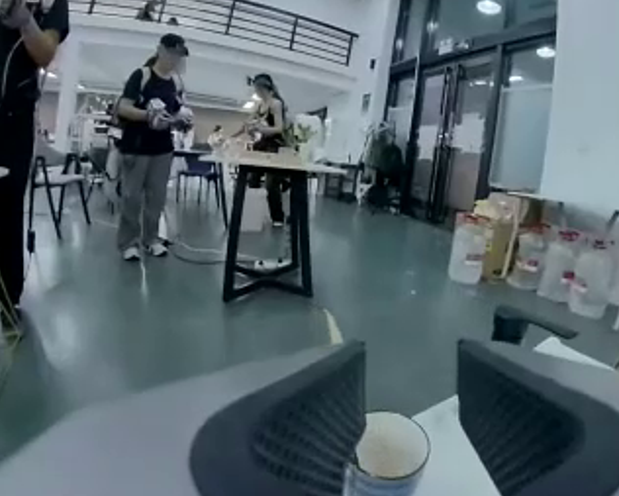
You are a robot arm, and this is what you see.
how far away is point (210, 46) from the camera in this shot -> approximately 5.02 metres
Distance between the cup seen at (382, 467) and point (586, 179) please -> approximately 2.80 metres
depth of the cup seen at (382, 467) -> approximately 0.22 metres
Work out how far point (531, 389) is from point (559, 226). -> approximately 2.49 metres
